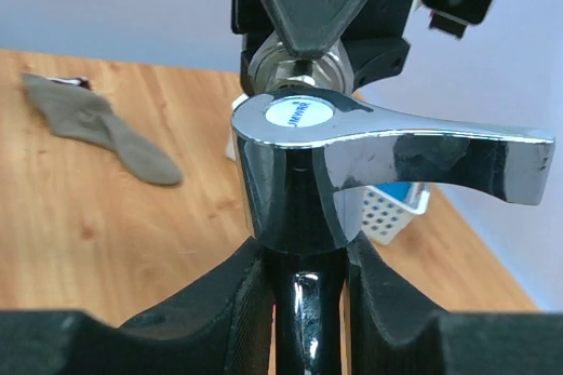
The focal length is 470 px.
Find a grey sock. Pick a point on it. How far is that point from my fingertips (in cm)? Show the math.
Where the fingertips would meet: pixel (312, 236), depth ≈ 14.9 cm
Grey sock: pixel (78, 112), depth ≈ 58.6 cm
Ahead = object depth - fingertip depth = 58.6 - 14.9 = 43.7 cm
Right of the fingertips ≈ -31.5 cm
Down from the fingertips ≈ -9.9 cm
Straight-line distance = √(ahead² + right² + down²) = √(43.7² + (-31.5)² + (-9.9)²) = 54.8 cm
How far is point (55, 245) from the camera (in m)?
0.458
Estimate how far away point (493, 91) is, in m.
0.784
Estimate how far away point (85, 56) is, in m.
0.739
